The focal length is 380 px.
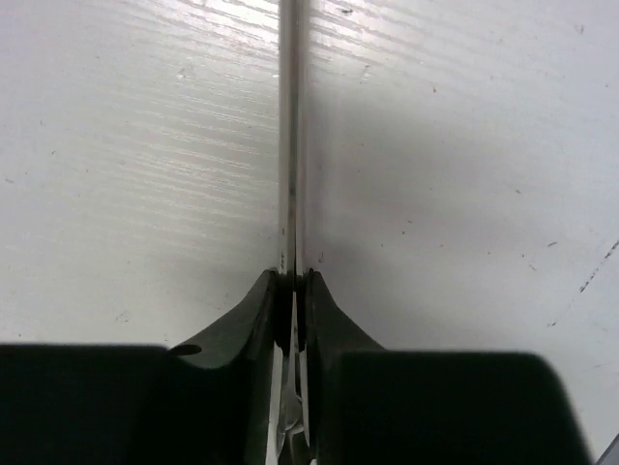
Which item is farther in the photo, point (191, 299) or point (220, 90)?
point (191, 299)

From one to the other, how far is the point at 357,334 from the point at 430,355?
0.180 ft

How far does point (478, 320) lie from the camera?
0.516 ft

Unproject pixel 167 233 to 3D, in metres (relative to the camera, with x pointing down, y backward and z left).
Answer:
(-0.002, -0.143, 0.054)

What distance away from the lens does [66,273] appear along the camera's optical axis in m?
0.149

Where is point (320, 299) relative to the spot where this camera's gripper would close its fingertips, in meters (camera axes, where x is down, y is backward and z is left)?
(0.002, 0.035, -0.010)

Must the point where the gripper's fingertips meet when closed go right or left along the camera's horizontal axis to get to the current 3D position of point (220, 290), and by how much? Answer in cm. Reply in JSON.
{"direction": "left", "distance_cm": 3.0}

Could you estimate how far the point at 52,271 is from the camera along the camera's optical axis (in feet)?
0.488

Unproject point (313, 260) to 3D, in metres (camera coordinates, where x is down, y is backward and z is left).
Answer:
(0.008, -0.147, -0.002)

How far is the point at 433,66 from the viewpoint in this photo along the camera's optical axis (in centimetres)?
12.2

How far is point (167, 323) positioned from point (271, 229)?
0.061m

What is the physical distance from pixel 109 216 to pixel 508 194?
0.147 metres

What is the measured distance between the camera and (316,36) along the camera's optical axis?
0.391ft

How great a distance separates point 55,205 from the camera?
139mm

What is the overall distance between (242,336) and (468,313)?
107mm

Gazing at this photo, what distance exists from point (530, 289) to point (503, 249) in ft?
0.074

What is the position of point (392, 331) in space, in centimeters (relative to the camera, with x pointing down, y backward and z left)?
(3.9, -15.9, -3.5)

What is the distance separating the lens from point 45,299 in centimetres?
15.3

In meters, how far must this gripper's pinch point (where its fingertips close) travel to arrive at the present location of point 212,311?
0.037

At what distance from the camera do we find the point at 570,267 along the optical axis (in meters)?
0.149

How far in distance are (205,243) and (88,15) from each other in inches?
3.24

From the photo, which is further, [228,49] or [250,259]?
[250,259]

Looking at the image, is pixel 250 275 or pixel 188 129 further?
pixel 250 275

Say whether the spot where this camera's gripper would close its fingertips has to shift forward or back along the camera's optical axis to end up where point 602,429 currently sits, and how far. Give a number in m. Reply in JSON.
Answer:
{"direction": "forward", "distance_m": 0.030}

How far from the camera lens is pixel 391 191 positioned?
0.137 metres
